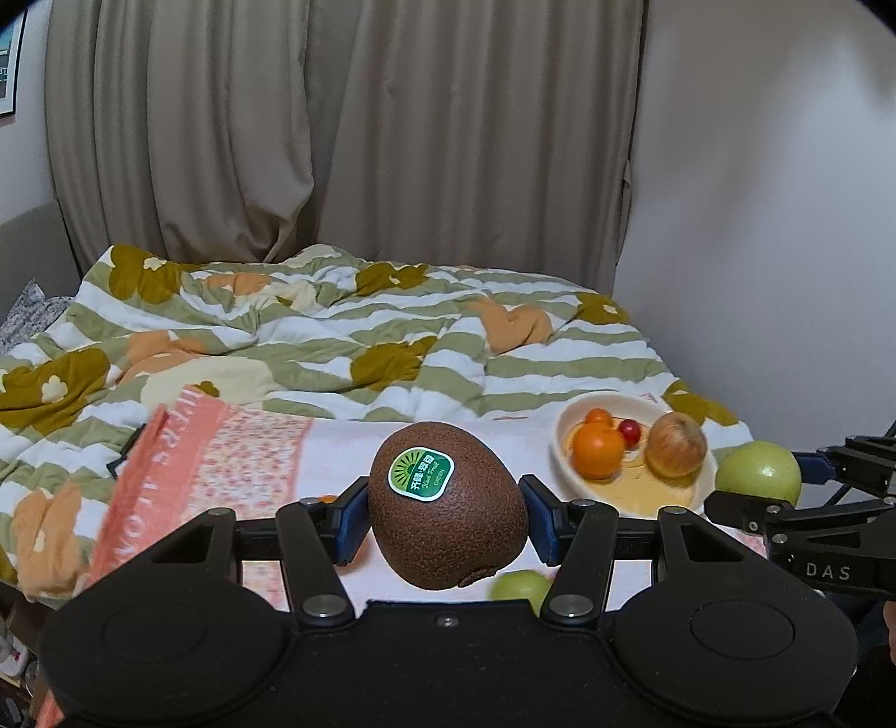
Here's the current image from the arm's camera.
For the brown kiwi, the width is 0.048 m.
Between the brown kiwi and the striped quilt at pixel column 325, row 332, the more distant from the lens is the striped quilt.
